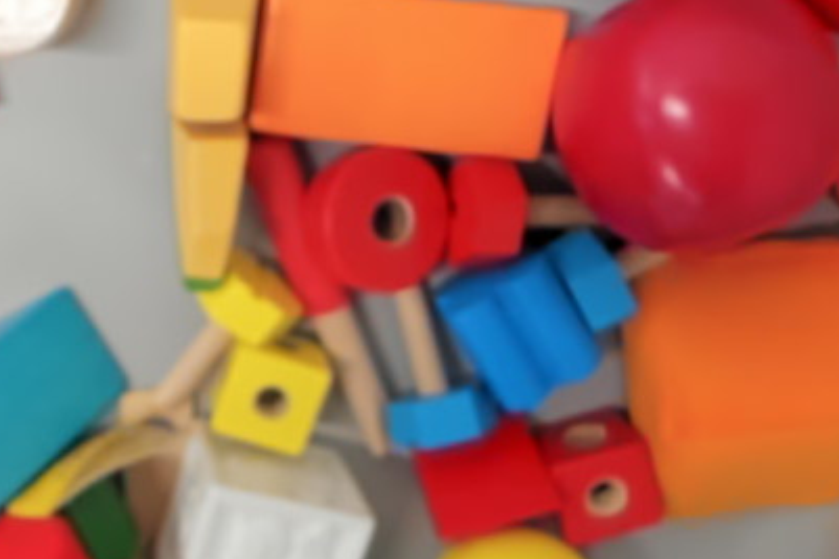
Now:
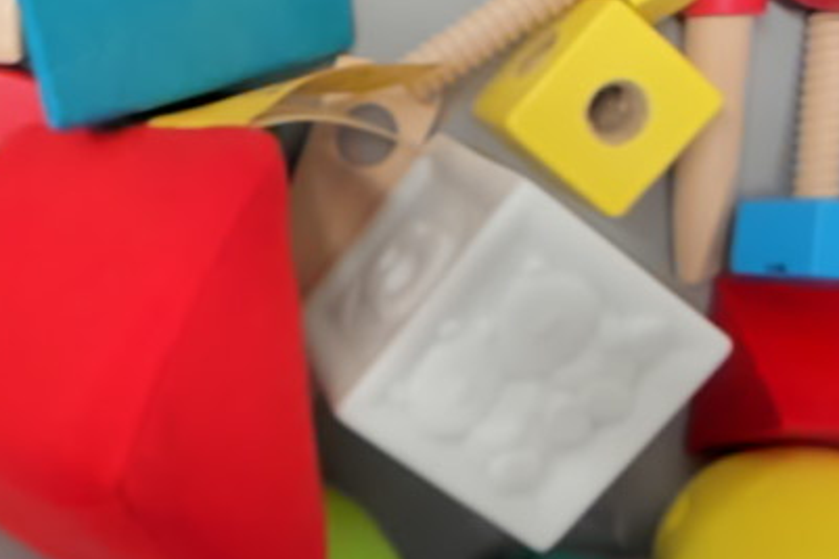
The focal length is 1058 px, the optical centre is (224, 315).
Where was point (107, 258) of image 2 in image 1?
out of view
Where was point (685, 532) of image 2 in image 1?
out of view
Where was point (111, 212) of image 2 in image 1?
out of view
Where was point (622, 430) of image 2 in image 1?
out of view
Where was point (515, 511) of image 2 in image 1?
out of view
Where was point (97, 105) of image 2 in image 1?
out of view
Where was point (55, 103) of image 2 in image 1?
out of view
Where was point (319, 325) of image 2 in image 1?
out of view
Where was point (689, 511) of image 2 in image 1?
out of view
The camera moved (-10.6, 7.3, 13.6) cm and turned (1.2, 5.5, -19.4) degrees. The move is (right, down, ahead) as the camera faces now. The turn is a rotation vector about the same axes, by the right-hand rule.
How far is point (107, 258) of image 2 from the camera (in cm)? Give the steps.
Same point in image 1: out of view, so can't triangulate
Depth: about 17.5 cm
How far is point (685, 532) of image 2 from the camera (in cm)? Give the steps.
Same point in image 1: out of view, so can't triangulate
Depth: about 23.6 cm
